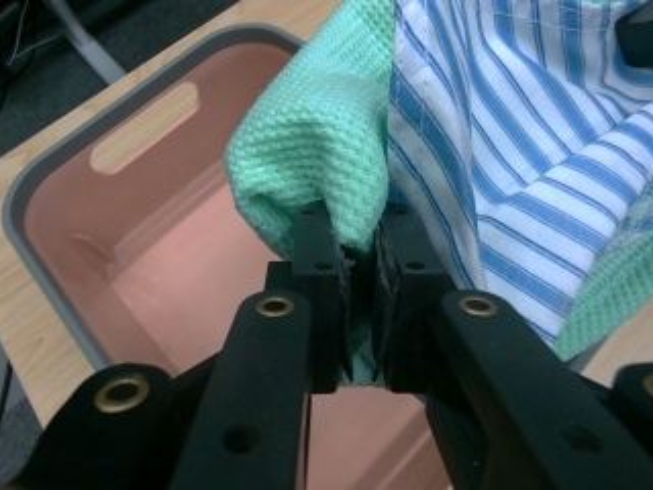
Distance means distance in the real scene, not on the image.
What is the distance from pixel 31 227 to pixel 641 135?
0.898 feet

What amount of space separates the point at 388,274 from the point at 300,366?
0.101ft

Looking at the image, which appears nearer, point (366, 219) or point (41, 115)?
point (366, 219)

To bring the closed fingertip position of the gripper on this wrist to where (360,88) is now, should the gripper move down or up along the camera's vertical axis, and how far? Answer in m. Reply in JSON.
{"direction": "up", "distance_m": 0.040}

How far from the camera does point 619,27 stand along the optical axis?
10.4 cm

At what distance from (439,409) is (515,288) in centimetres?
3.6

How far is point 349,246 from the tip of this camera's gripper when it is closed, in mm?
14

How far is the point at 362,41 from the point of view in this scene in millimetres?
117

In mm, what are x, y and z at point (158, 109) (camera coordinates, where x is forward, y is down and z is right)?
(291, -90, -112)

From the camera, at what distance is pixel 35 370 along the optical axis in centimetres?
27.9

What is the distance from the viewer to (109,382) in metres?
0.061

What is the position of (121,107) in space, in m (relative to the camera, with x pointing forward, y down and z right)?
(0.261, -0.082, -0.122)

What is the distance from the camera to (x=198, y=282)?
293 millimetres

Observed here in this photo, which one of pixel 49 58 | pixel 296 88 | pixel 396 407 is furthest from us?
pixel 49 58

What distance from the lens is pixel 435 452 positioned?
9.07 inches

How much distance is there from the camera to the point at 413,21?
0.093 metres

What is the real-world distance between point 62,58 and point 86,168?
5.316ft

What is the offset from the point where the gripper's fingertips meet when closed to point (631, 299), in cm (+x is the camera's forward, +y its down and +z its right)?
(3.0, 1.5, 8.9)

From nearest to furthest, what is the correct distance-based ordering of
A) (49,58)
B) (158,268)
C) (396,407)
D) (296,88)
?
(296,88)
(396,407)
(158,268)
(49,58)

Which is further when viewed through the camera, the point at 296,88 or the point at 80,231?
the point at 80,231

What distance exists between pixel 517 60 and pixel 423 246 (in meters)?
0.058

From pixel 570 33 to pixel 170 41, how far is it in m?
1.674

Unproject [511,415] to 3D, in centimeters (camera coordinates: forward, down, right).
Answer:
(5.4, 2.1, 2.2)

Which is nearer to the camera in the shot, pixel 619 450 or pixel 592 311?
pixel 619 450

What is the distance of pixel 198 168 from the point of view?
1.072 ft

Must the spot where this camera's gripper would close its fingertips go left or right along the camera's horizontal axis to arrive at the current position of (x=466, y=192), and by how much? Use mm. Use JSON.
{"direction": "right", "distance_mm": 23}

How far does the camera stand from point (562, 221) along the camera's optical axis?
102 millimetres
